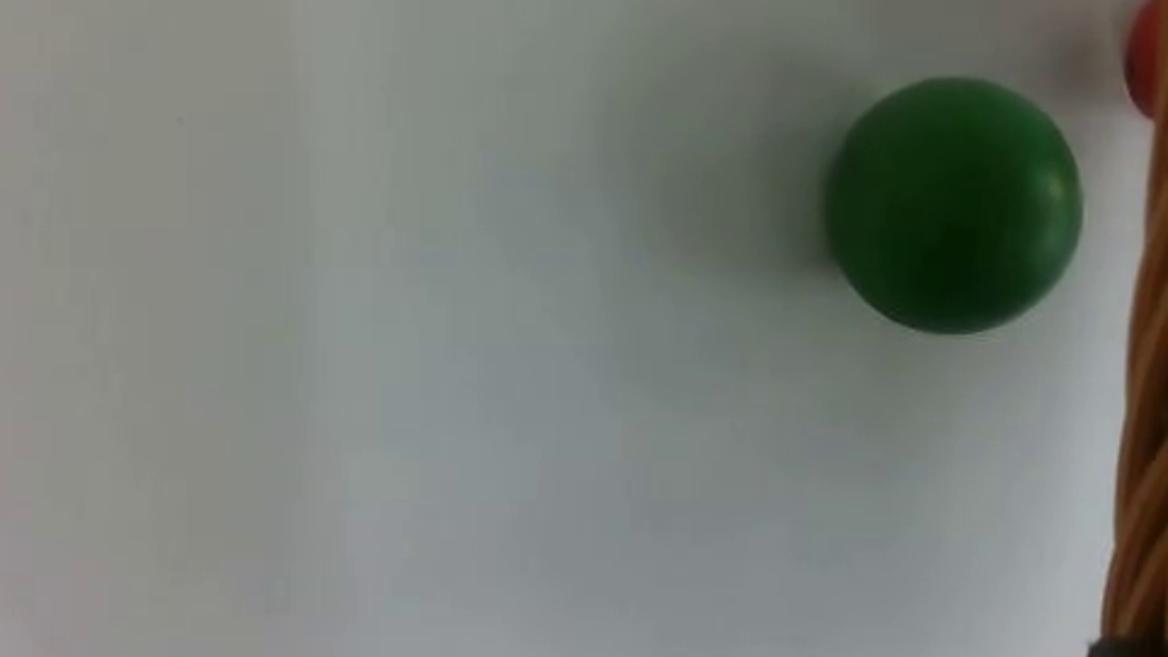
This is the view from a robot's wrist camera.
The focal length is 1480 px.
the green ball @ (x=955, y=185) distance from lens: 25 centimetres
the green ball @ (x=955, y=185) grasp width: 4 centimetres
